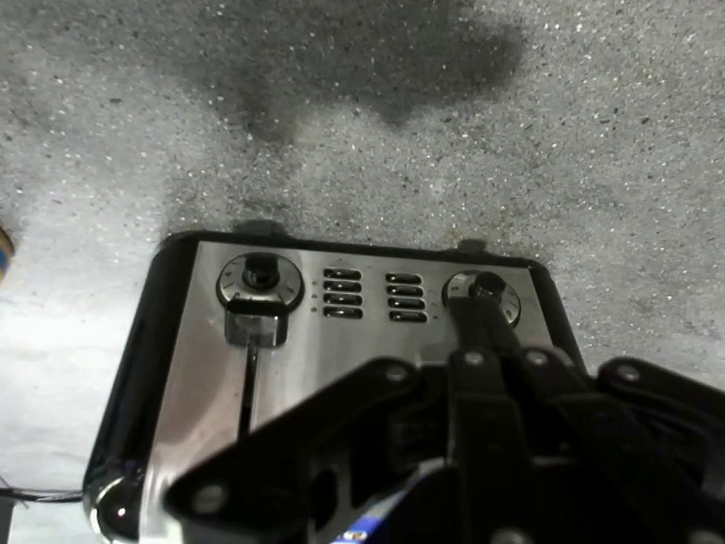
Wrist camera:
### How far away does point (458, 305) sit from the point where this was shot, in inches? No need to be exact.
Approx. 6 inches.

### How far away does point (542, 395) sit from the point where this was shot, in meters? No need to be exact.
Approx. 0.11 meters.

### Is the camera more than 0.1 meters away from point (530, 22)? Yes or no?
Yes.

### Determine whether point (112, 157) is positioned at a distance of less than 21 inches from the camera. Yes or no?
Yes.

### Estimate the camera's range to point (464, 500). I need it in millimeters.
Approx. 77 millimeters.

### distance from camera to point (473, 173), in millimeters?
Approx. 345 millimeters.

